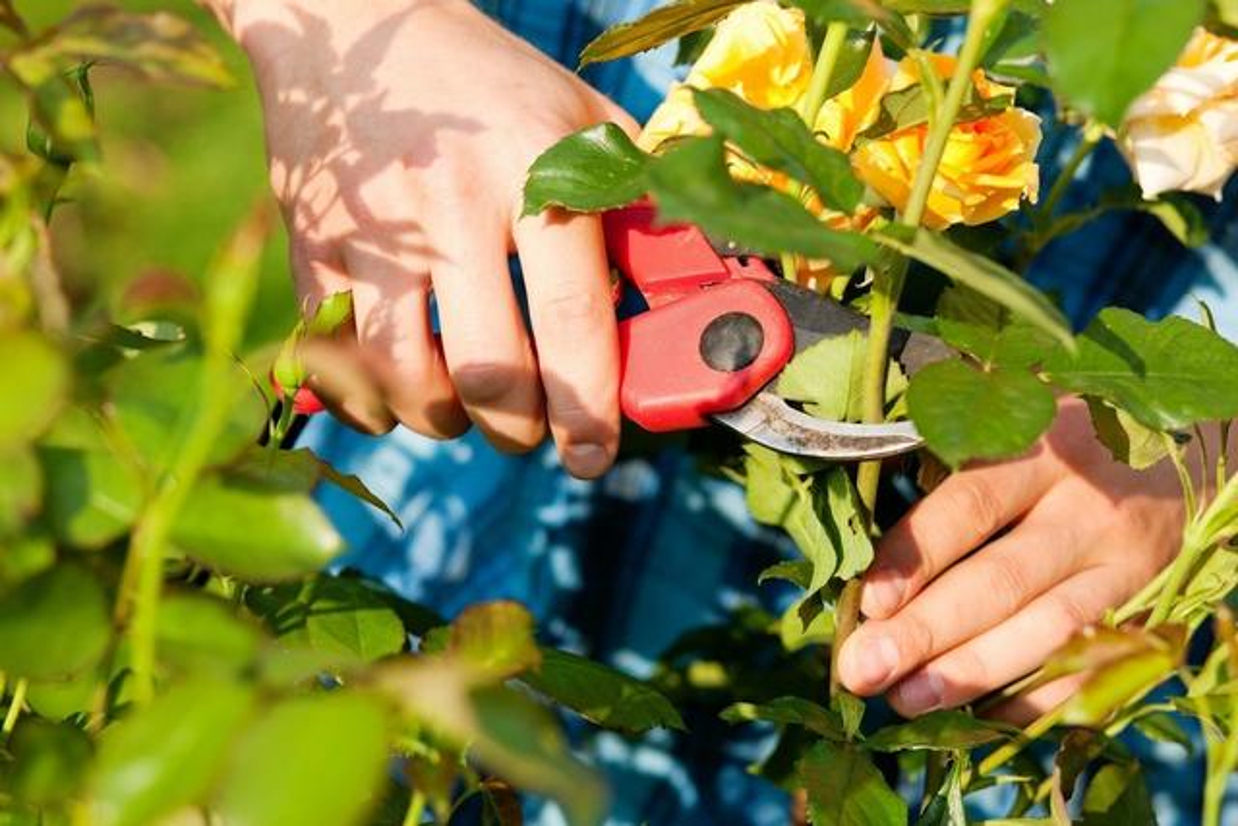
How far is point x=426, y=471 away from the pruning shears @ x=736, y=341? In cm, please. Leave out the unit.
27.8
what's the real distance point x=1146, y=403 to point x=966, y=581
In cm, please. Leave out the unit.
16.1
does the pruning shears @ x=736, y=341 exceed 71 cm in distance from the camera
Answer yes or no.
No
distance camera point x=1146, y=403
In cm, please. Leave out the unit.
43.8
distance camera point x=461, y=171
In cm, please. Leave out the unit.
55.6
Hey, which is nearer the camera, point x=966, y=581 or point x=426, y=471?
point x=966, y=581
